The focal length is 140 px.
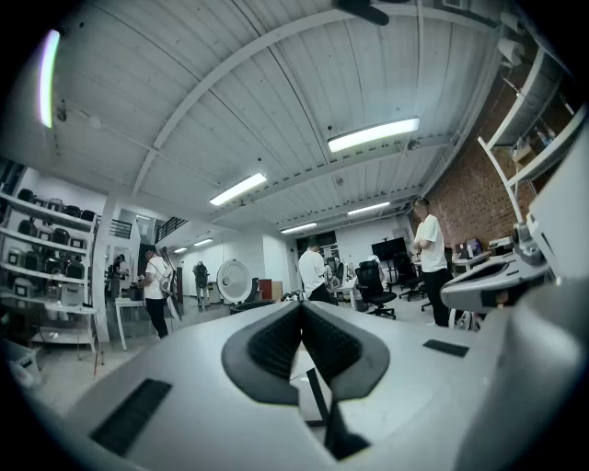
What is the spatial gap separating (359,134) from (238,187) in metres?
1.804

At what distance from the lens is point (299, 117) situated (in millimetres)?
1451

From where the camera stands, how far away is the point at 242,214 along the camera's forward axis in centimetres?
379.9

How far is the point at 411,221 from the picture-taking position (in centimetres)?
437.5

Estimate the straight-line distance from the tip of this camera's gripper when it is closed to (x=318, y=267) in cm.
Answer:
167.0

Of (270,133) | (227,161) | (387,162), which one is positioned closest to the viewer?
(270,133)

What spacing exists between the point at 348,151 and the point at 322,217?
7.841ft

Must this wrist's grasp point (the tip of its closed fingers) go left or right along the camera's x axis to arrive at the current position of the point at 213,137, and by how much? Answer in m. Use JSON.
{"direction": "left", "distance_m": 1.147}

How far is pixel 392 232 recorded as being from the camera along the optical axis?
15.194 ft

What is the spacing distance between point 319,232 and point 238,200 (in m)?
3.214

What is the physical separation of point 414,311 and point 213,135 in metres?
4.334

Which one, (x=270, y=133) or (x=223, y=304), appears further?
(x=223, y=304)

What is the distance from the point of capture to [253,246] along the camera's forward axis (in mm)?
4191

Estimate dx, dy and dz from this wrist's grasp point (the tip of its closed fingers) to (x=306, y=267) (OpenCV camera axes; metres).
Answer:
(0.098, 0.373, 1.642)

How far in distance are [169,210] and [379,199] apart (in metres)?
5.548

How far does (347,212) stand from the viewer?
3.906 meters

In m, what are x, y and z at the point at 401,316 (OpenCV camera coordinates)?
(1.861, 1.489, 1.927)

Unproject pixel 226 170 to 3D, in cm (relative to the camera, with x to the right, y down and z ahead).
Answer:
(-122.2, -109.8, 212.5)

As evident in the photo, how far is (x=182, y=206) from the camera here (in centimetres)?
281.9

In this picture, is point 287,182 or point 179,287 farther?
point 179,287

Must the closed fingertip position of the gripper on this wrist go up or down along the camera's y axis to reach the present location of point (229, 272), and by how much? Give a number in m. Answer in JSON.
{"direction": "down", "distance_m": 0.179}

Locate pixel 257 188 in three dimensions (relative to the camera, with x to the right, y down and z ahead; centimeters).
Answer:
(-84.7, -96.5, 276.5)

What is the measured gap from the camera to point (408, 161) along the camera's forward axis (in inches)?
91.89

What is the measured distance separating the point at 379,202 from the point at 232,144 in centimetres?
370.4

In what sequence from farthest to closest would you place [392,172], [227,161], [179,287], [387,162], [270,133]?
[179,287] > [392,172] > [387,162] > [227,161] > [270,133]

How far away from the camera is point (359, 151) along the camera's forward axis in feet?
6.858

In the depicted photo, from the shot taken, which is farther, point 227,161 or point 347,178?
point 347,178
